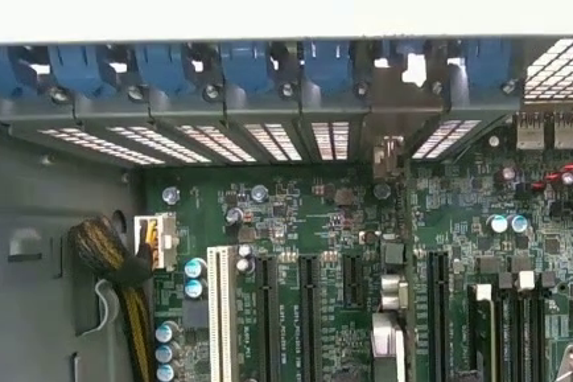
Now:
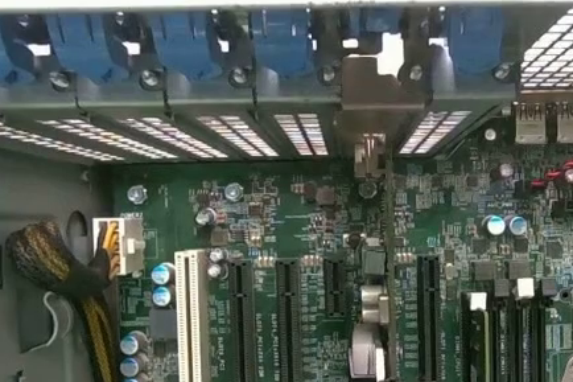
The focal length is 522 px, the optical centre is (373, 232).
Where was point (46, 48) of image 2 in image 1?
[124, 66]
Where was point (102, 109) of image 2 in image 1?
[168, 117]
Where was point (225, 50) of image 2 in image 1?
[276, 68]
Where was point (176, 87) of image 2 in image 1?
[234, 99]
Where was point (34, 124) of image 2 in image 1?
[104, 131]
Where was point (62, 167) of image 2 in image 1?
[107, 169]
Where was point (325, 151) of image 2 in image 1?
[345, 156]
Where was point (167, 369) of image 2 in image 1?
[197, 356]
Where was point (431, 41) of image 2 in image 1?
[449, 61]
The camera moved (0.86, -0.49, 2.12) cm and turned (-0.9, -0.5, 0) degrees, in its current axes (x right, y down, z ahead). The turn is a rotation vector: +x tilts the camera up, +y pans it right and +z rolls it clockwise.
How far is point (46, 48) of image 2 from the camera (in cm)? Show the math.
Same point in image 1: (124, 66)
Lens distortion: small
Corrected for the turn = (124, 66) rotated by (0.9, 0.5, 0) degrees = (128, 58)
Disparity in x = 128 - 46 = 82 px
Pixels from centre = 128 - 373 = -245 px
Depth = (focal length * move right - pixels from centre * move ahead) / disparity = (522 * 0.86 - (-245) * 2.12) / 82 = (448.92 - (-519.4)) / 82 = 968.32 / 82 = 11.8 cm
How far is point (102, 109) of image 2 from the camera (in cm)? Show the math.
Same point in image 1: (168, 117)
Lens distortion: small
Corrected for the turn = (168, 117) rotated by (0.9, 0.5, 0) degrees = (173, 109)
Disparity in x = 173 - 102 = 71 px
Pixels from centre = 173 - 373 = -200 px
Depth = (focal length * move right - pixels from centre * move ahead) / disparity = (522 * 0.86 - (-200) * 2.12) / 71 = (448.92 - (-424)) / 71 = 872.92 / 71 = 12.3 cm
